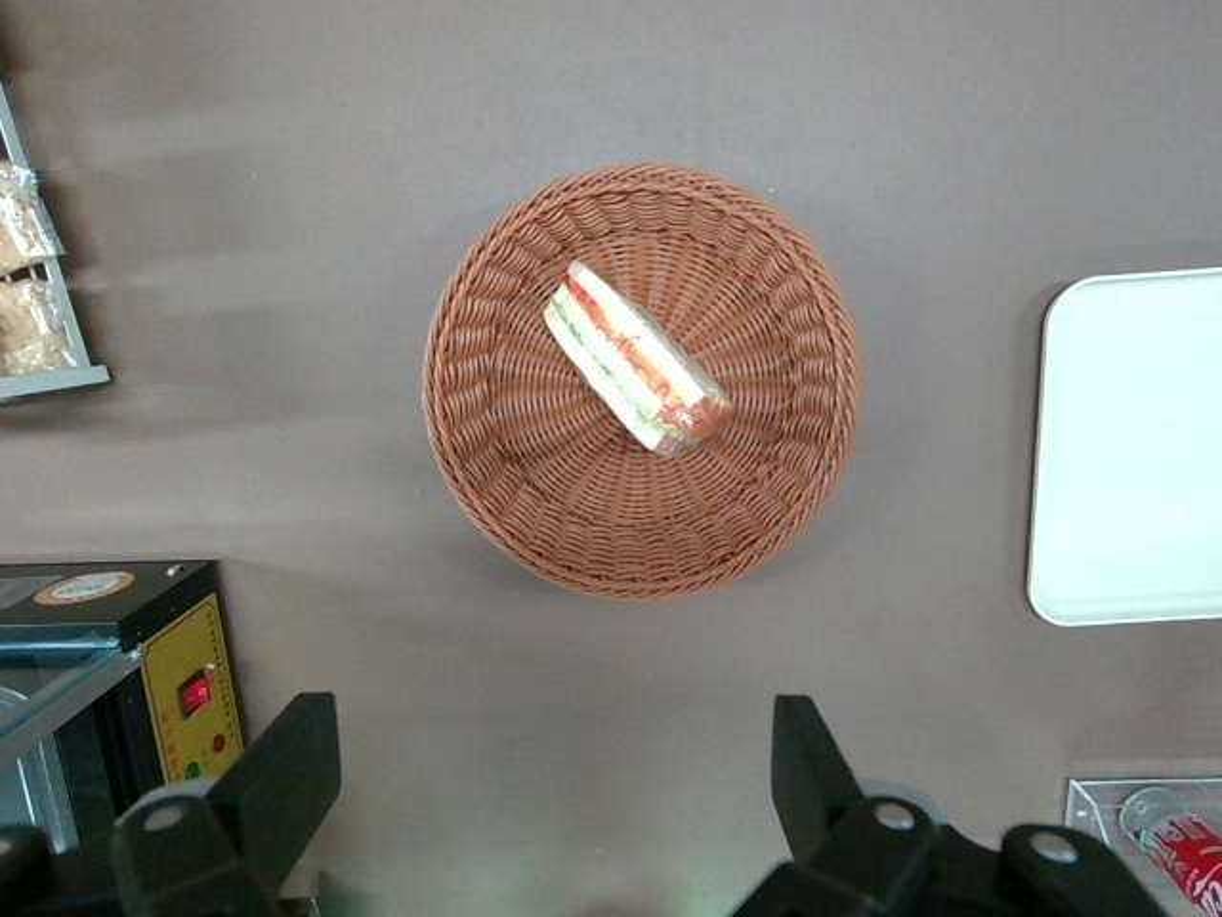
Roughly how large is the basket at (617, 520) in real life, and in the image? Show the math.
True size ≈ 28.9 cm
Edges: (424, 382), (858, 382)
Apparent size = 858 - 424 = 434 px
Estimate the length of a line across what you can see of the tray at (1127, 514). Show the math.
True size ≈ 26.6 cm
Edges: (1124, 276), (1124, 621)
Apparent size = 621 - 276 = 345 px
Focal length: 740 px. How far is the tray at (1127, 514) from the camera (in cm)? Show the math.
Depth = focal length × true size / apparent size = 740 × 26.6 / 345 = 57.1 cm
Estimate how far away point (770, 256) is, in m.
0.49
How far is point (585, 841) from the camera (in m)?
0.65
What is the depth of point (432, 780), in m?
0.64
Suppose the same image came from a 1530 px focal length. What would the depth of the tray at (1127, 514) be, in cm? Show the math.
Depth = focal length × true size / apparent size = 1530 × 26.6 / 345 = 118.0 cm
